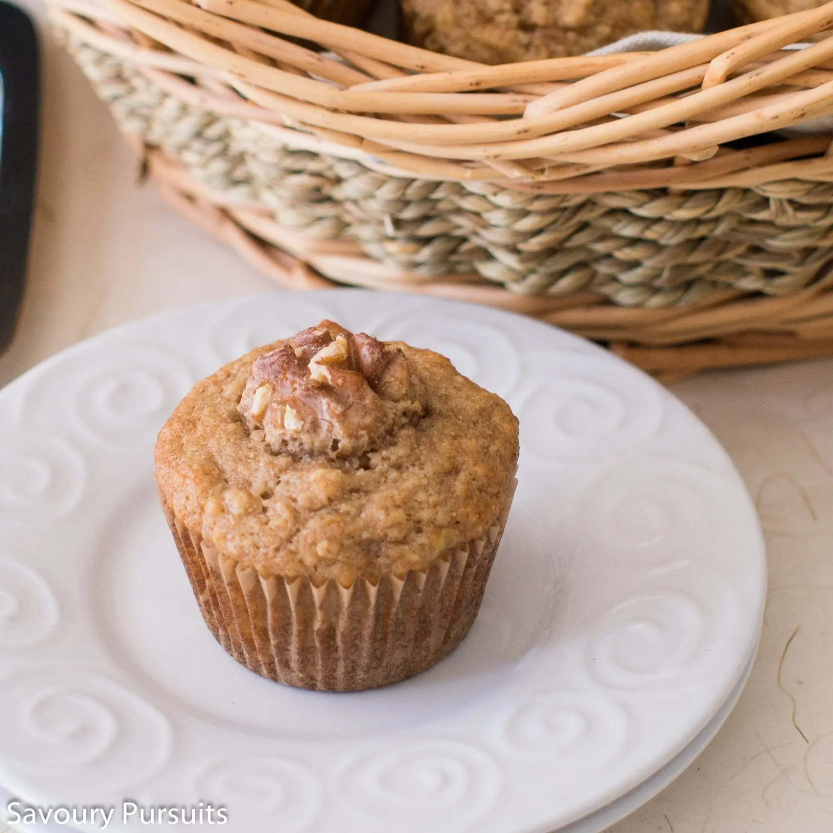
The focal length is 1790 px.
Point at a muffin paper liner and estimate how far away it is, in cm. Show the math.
Pixel: (340, 614)
Edges: (204, 614), (475, 612)
Size in pixels = √((475 - 204)² + (614 - 612)²) = 271 px
Real size ≈ 5.6 cm
Distance = focal length · real size / size in pixels = 1790 · 5.6 / 271 = 37.0 cm
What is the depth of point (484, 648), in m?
0.384
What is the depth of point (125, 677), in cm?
37.4
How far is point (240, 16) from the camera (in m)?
0.393
